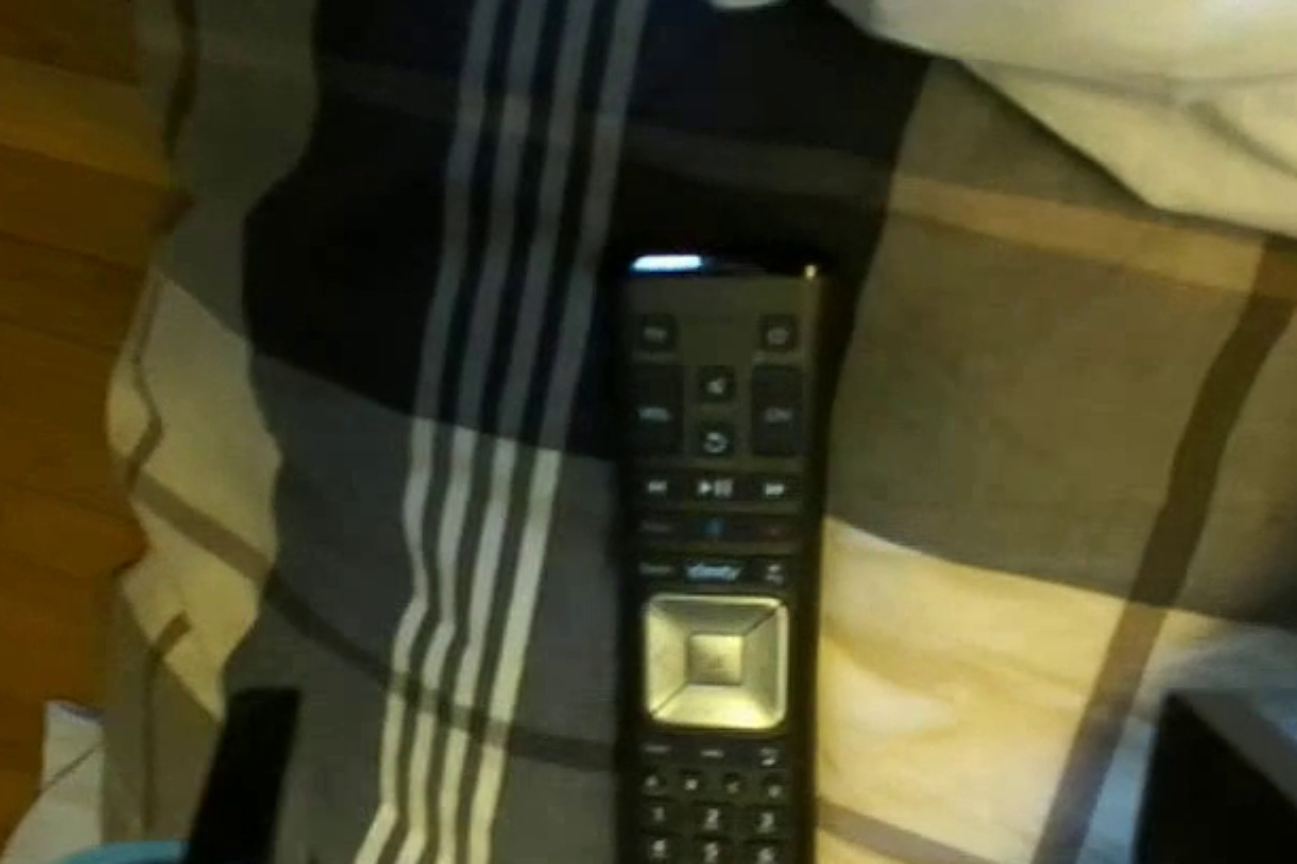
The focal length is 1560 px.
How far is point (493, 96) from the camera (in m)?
0.348
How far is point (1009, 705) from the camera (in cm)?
36.2
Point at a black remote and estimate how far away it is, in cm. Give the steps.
Pixel: (716, 841)
Opposite edges: (636, 627), (817, 629)
Apparent span = sqrt((817 - 636)^2 + (629 - 627)^2) = 181 px
Actual span: about 4.1 cm
Distance = focal length * actual span / apparent span = 1560 * 4.1 / 181 = 35.3 cm
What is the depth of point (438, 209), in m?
0.364
